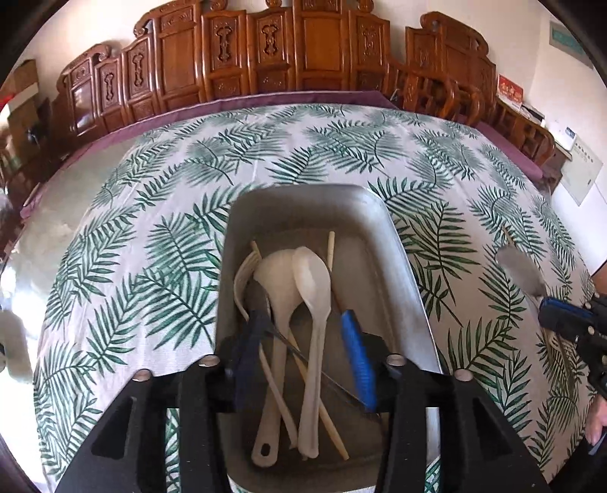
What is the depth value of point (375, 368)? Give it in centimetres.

It's about 7.7 centimetres away.

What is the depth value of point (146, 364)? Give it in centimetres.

It's about 14.6 centimetres away.

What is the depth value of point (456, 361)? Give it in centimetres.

It's about 14.9 centimetres away.

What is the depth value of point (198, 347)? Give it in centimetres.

It's about 15.9 centimetres away.

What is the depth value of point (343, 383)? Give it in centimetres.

It's about 14.6 centimetres away.

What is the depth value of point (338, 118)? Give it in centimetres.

It's about 41.0 centimetres away.

